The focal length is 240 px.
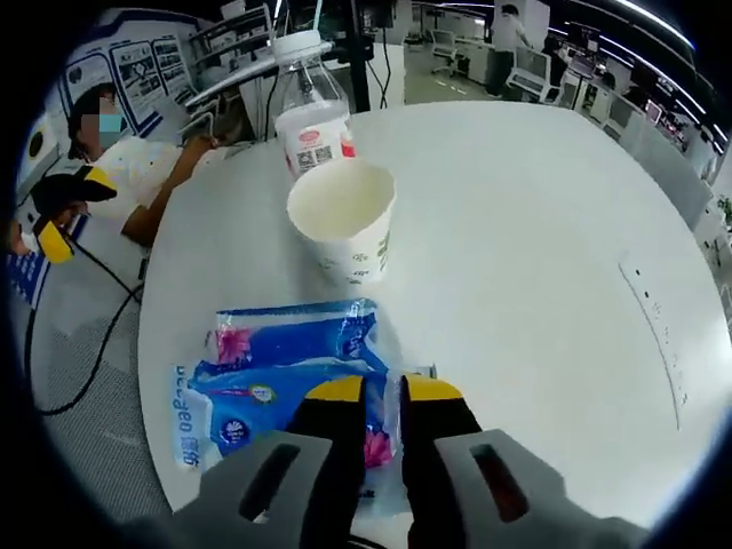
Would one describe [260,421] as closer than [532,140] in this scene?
Yes

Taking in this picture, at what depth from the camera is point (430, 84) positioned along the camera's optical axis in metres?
2.719

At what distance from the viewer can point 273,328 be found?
15.4cm

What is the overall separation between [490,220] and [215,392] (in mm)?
281

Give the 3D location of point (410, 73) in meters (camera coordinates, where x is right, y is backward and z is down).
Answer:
(0.529, -3.073, -3.256)

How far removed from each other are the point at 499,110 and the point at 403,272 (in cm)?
48.1

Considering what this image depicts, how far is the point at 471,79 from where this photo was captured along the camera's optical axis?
2872 mm

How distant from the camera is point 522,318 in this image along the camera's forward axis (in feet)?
0.553

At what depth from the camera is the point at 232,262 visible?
0.704 feet

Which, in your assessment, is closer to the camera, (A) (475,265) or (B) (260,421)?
(B) (260,421)

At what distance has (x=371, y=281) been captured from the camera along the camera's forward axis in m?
0.186

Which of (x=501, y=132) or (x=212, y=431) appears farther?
(x=501, y=132)

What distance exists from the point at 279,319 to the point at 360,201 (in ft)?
0.323

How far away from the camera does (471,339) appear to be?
16.4cm

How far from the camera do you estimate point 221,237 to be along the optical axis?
0.235 meters

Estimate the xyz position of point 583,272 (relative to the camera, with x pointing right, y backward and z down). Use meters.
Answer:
(0.215, -0.185, 0.006)

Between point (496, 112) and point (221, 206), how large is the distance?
1.780ft

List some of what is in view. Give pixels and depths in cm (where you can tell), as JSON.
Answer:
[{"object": "blue tissue pack", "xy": [280, 372], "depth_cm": 13.1}, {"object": "paper cup", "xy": [342, 220], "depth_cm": 13.5}, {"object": "water bottle", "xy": [308, 108]}, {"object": "white desk", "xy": [538, 252], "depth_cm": 20.2}]
